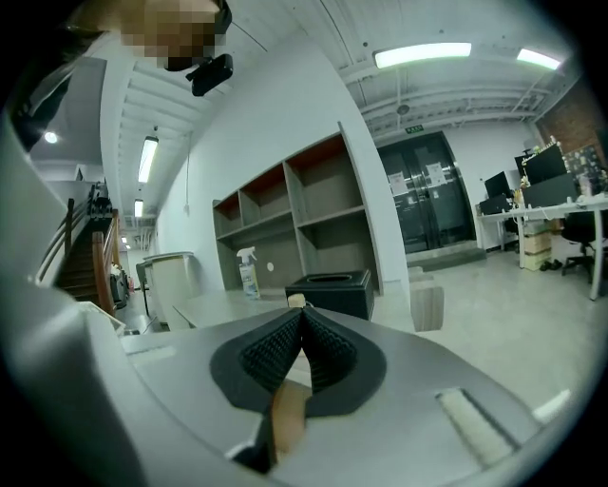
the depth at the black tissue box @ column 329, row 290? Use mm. Roughly 315 mm
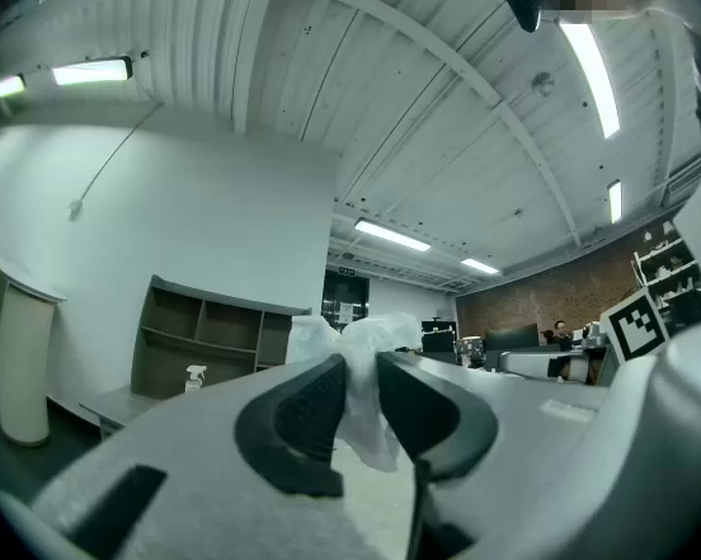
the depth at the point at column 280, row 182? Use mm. Roughly 1321 mm
